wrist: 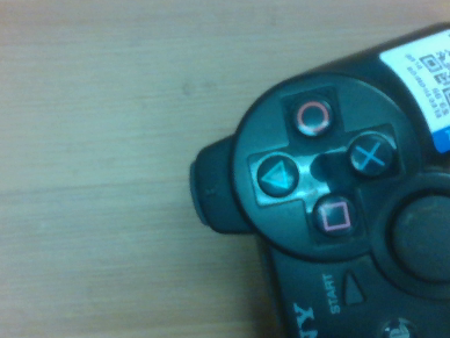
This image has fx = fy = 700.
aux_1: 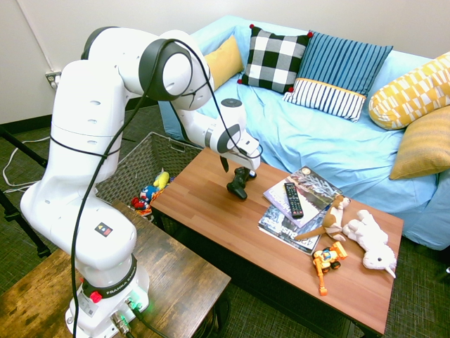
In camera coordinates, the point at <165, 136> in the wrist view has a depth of 20.0 cm.
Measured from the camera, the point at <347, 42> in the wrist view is 20.9 cm away.
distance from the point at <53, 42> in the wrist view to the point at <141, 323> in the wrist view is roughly 8.4 cm
